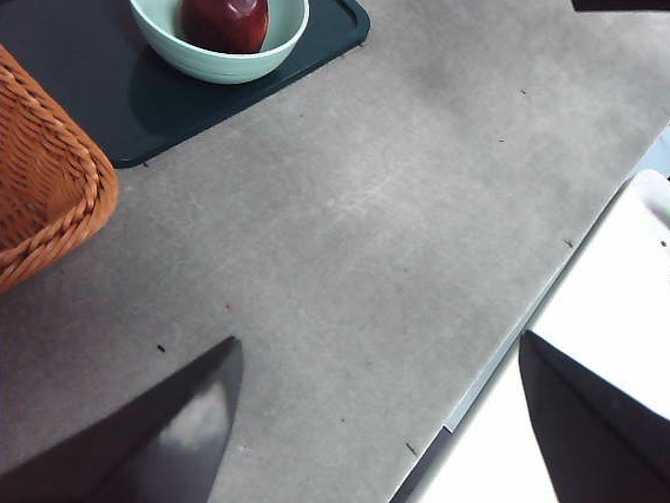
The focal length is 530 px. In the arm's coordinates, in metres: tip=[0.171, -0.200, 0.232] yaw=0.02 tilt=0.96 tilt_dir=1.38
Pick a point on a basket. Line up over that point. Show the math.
Basket: pixel (58, 189)
Spot straight below the gripper: (271, 477)
Offset right in the picture ≈ -0.133 m
Offset up in the picture ≈ 0.128 m
Picture right, in the arm's axes = (cos(yaw), sin(yaw)) = (cos(0.02), sin(0.02)) = (1.000, 0.020)
Picture up, in the arm's axes = (-sin(yaw), cos(yaw)) = (-0.020, 1.000)
Move = offset right × picture right + offset up × picture up = -0.133 × (1.000, 0.020) + 0.128 × (-0.020, 1.000) = (-0.136, 0.125) m
New position = tip + move = (0.171, -0.200) + (-0.136, 0.125) = (0.035, -0.075) m
Length of the move = √((-0.136)² + 0.125²) = 0.185 m
Lined up before moving (within 0.02 m)? 0.185 ≥ 0.02, so no
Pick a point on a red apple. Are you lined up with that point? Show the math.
Red apple: pixel (223, 10)
Spot straight below the gripper: (271, 477)
Offset right in the picture ≈ -0.072 m
Offset up in the picture ≈ 0.274 m
Picture right, in the arm's axes = (cos(yaw), sin(yaw)) = (cos(0.02), sin(0.02)) = (1.000, 0.020)
Picture up, in the arm's axes = (-sin(yaw), cos(yaw)) = (-0.020, 1.000)
Move = offset right × picture right + offset up × picture up = -0.072 × (1.000, 0.020) + 0.274 × (-0.020, 1.000) = (-0.077, 0.273) m
New position = tip + move = (0.171, -0.200) + (-0.077, 0.273) = (0.094, 0.073) m
Length of the move = √((-0.077)² + 0.273²) = 0.284 m
Lined up (within 0.02 m)? 0.284 ≥ 0.02, so no
